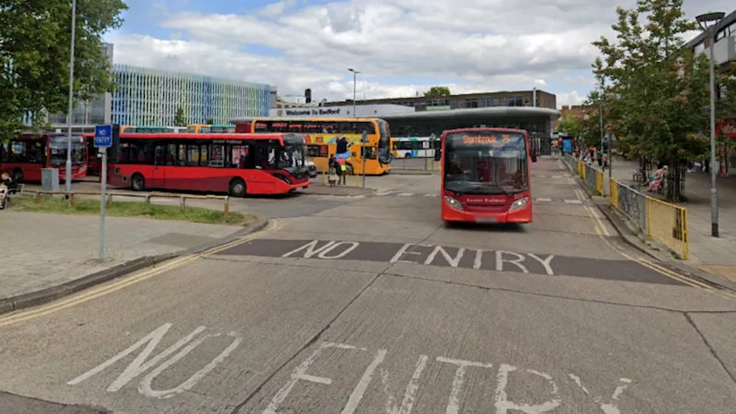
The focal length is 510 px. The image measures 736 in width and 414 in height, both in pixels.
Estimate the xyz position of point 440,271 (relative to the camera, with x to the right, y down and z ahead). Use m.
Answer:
(1.19, 1.06, 8.27)

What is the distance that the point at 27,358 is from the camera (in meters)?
4.60

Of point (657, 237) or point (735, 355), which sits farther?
point (657, 237)

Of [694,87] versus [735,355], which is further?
[694,87]

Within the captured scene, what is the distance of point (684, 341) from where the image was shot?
5.32 meters

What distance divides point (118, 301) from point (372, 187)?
2112cm

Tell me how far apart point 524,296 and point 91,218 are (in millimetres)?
11916

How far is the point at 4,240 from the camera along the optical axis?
33.2 feet

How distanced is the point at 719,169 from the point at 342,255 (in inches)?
1271

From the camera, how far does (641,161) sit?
29.3 m

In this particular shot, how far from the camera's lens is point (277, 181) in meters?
20.8

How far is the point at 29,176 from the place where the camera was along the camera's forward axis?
90.9ft

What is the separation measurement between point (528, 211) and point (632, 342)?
7769 mm

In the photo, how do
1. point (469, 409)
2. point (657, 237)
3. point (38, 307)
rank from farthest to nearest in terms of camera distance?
point (657, 237) > point (38, 307) > point (469, 409)

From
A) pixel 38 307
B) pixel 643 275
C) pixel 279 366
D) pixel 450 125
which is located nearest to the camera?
pixel 279 366

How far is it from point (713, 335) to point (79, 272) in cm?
842

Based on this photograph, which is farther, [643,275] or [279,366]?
[643,275]

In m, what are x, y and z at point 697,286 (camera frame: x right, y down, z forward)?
(5.18, 1.25, 7.95)

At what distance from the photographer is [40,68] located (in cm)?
1747

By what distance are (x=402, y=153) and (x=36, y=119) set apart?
4195 cm

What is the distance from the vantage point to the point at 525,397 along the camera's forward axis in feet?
12.8

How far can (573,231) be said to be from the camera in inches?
529

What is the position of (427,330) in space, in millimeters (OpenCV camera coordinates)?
(638, 1321, 5410)
